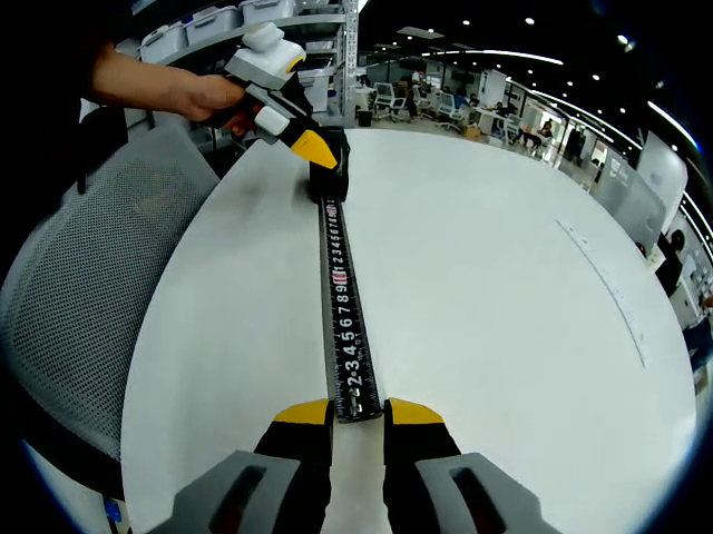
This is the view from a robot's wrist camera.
**When you look at this picture and think about how far things are from the camera, which would you say is nearer, the spot at (418, 124) or the spot at (162, 308)?**
the spot at (162, 308)

**Checking: how far is the spot at (433, 294) from my camera right now, in centimeters?**
approximately 18.6 cm

**How far apart are the spot at (162, 308) and the spot at (459, 193) in real space, point to point, in centimeters?**
approximately 38.9 cm

**Compared with the spot at (431, 299), is the spot at (476, 117) farther from the camera?**
yes

